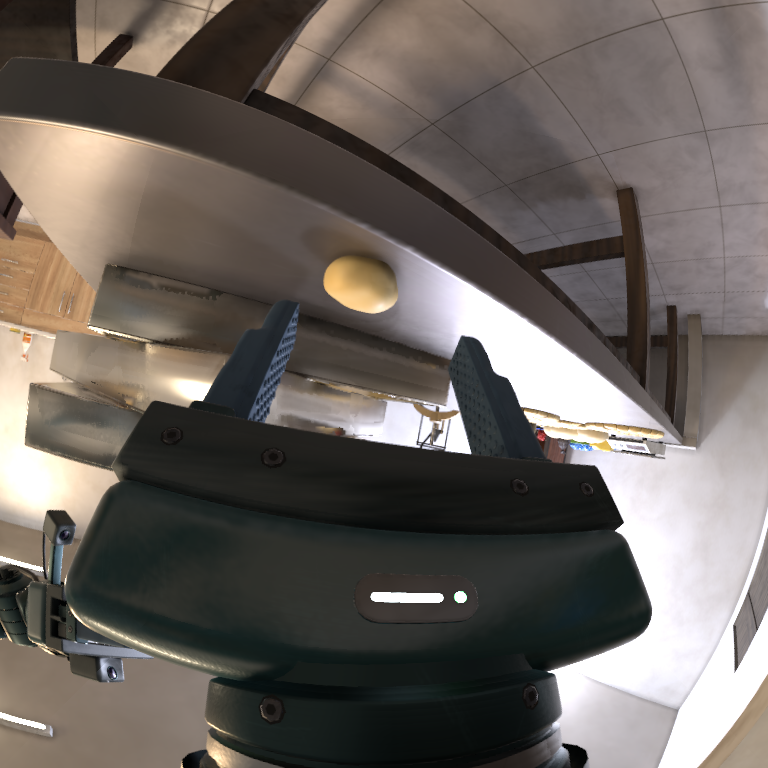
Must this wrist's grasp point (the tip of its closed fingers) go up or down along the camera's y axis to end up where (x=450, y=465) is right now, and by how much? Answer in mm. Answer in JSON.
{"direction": "down", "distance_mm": 38}

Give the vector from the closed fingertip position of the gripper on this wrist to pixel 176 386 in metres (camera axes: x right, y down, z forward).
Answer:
(-0.166, 0.023, 0.089)

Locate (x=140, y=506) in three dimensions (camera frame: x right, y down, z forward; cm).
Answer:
(-3.9, 1.9, 4.2)

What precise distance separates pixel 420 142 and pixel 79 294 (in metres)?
2.748

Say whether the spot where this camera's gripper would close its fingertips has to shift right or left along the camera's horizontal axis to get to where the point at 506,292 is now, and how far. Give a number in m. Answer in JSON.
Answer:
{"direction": "right", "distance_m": 0.087}

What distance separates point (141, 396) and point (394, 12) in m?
0.978

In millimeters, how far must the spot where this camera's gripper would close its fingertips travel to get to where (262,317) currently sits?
210

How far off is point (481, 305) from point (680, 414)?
8.725 ft

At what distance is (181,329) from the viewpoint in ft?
0.912

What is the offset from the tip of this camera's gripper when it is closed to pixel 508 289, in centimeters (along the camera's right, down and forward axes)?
(8.9, -4.4, 6.8)

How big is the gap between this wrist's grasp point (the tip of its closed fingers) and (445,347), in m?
0.244

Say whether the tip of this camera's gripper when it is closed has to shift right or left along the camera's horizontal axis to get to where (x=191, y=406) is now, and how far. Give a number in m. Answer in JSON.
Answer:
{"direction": "left", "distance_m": 0.045}

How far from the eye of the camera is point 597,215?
1.094m

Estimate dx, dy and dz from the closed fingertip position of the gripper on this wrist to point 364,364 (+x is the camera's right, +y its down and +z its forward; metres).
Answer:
(-0.019, -0.001, 0.228)

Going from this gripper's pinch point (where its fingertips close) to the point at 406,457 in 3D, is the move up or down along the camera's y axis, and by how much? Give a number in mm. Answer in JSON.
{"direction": "down", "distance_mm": 36}

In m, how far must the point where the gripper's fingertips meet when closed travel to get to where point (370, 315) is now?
0.163

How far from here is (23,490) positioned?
6.155 ft

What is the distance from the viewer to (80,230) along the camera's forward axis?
0.162 meters

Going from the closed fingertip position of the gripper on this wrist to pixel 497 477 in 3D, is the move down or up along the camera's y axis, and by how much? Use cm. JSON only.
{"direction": "down", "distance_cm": 4.1}

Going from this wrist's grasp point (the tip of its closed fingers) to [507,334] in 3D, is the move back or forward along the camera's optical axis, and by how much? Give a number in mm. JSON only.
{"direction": "forward", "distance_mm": 130}
